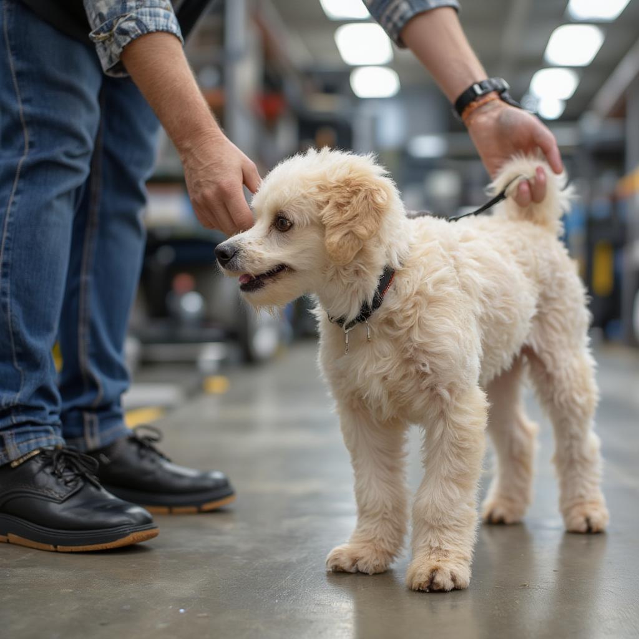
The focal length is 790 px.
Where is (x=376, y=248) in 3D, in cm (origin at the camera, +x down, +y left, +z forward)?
(-14, -11, 154)

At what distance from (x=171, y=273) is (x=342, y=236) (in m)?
5.82

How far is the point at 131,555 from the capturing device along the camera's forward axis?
5.46ft

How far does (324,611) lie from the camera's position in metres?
1.30

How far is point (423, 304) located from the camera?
5.02 feet

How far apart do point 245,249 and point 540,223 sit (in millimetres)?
884

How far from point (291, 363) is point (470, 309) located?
616cm

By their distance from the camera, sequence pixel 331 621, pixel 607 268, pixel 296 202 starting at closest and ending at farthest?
pixel 331 621 < pixel 296 202 < pixel 607 268

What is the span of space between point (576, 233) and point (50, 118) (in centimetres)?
1244

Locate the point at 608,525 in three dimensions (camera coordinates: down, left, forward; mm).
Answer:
(513, -719, 1953)

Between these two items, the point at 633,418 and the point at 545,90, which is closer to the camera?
the point at 633,418

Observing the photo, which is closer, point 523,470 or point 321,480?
point 523,470

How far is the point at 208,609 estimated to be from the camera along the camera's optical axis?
51.3 inches

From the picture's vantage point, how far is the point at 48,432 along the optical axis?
179 centimetres

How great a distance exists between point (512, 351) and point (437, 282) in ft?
1.22

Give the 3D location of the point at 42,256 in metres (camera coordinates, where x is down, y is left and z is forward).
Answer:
(-0.14, 0.63, 1.78)

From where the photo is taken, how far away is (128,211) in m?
2.20

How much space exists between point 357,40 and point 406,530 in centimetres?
1440

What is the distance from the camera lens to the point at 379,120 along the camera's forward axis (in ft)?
60.3

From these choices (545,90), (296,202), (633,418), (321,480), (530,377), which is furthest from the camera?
(545,90)

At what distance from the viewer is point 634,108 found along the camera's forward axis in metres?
10.7

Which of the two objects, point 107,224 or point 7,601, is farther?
point 107,224

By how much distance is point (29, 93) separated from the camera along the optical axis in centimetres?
179
